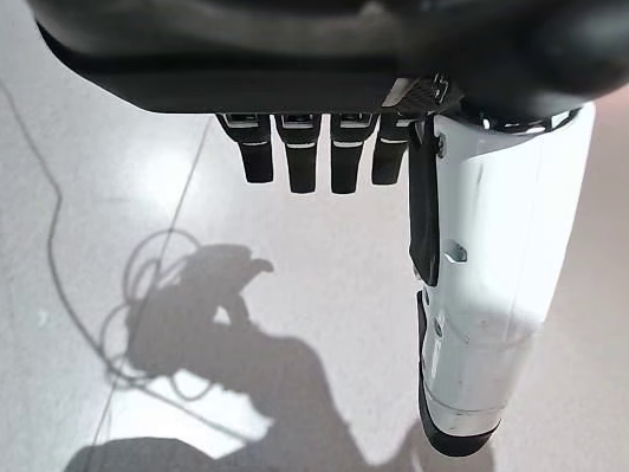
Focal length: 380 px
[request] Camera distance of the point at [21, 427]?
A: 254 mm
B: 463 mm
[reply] B: 463 mm
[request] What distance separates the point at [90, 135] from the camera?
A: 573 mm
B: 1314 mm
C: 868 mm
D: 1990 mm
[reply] A: 573 mm
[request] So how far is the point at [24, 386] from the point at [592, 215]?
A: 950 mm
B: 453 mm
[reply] A: 950 mm
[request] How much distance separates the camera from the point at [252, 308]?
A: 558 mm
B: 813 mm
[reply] A: 558 mm
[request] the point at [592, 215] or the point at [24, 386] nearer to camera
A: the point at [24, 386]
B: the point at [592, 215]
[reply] A: the point at [24, 386]
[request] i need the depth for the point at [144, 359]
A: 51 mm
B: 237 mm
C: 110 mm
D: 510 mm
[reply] D: 510 mm
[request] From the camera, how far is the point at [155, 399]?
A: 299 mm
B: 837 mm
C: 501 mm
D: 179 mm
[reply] C: 501 mm
